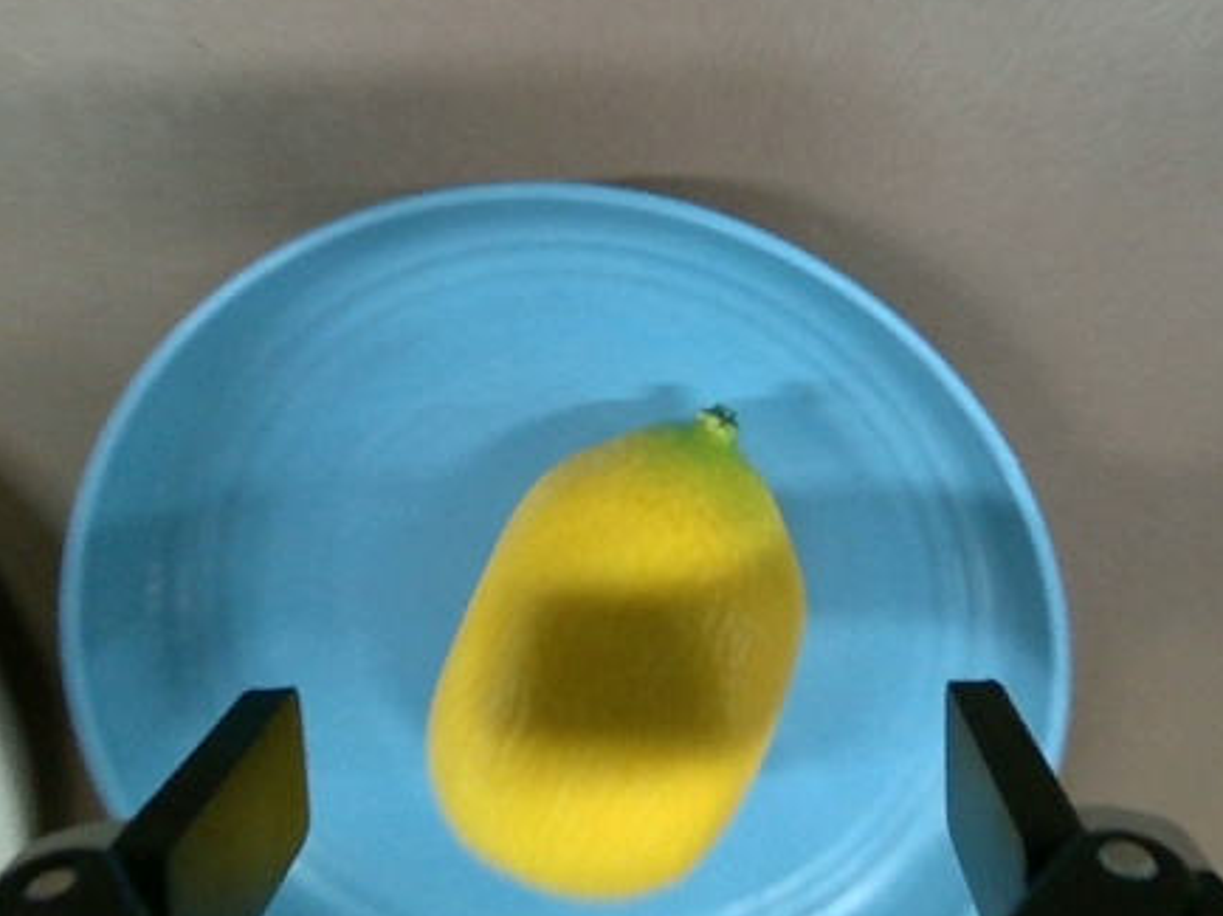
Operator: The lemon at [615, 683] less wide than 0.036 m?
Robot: Nope.
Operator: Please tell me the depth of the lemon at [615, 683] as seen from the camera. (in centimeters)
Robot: I'd estimate 17.6 cm.
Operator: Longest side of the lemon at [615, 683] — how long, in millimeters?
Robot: 87 mm end to end.
